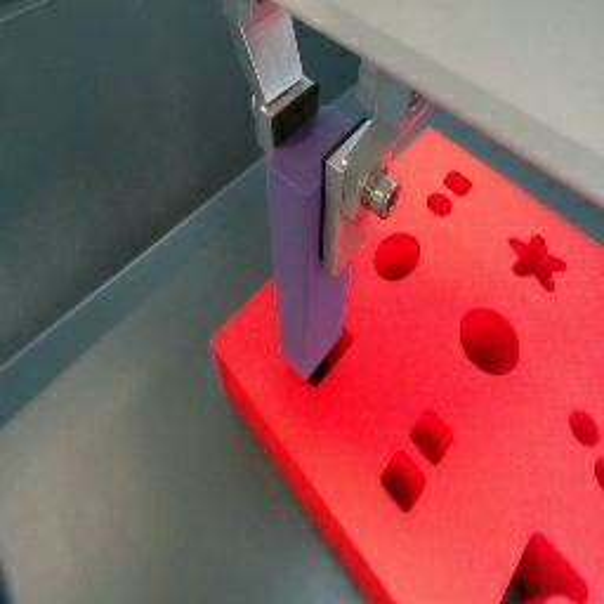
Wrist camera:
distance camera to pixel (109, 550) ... 21.4 centimetres.
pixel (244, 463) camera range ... 23.6 centimetres.
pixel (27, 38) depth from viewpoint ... 22.1 centimetres.
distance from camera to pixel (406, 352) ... 21.5 centimetres.
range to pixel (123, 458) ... 23.7 centimetres.
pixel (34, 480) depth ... 23.2 centimetres.
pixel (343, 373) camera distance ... 21.0 centimetres.
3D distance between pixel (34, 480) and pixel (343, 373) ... 20.2 centimetres.
